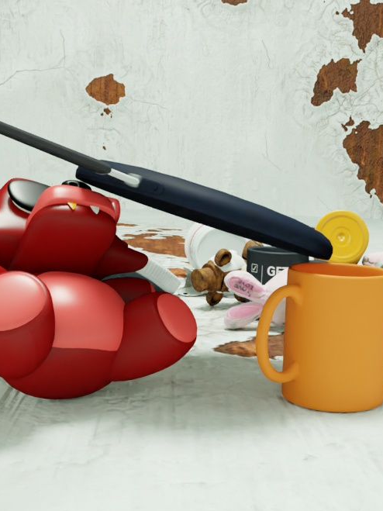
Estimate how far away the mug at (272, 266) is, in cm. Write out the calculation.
Edge pixels: (306, 256), (275, 325)
Physical span ≈ 8.6 cm
Span in the image = √((306 - 275)² + (325 - 256)²) = 76 px
Focal length ≈ 710 px
Distance from the camera = focal length × physical span / span in the image = 710 × 8.6 / 76 = 80.3 cm
